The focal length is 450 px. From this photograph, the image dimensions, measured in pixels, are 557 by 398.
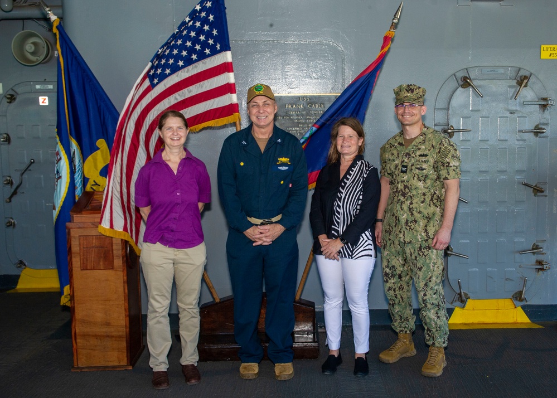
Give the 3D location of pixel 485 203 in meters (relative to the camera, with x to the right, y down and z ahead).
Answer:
(1.76, 0.04, 3.78)

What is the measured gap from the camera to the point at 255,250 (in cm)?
281

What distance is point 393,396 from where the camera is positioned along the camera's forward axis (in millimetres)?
2674

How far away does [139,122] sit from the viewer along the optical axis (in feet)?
10.0

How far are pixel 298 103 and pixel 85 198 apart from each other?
1776 mm

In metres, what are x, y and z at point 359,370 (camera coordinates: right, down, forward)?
(0.53, 1.11, 2.89)

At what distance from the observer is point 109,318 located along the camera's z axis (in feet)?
9.80

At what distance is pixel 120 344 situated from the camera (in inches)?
118

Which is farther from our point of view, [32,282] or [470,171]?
[32,282]

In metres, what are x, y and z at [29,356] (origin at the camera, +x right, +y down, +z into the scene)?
(-1.84, 1.16, 3.29)

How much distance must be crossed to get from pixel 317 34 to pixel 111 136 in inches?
70.5

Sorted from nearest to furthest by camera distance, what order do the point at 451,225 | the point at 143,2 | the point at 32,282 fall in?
1. the point at 451,225
2. the point at 143,2
3. the point at 32,282

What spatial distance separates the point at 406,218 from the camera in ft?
9.44

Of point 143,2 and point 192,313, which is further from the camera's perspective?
point 143,2

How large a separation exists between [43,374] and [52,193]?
264 cm

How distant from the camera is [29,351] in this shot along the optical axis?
11.1 ft

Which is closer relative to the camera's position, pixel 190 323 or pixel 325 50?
pixel 190 323

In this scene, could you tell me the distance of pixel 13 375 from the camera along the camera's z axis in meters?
2.98

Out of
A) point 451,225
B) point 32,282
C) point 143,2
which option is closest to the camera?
point 451,225

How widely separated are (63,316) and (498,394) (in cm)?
365

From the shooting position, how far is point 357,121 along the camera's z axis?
2838 millimetres

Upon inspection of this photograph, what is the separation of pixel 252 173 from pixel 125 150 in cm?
89

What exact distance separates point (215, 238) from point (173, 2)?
1926 millimetres
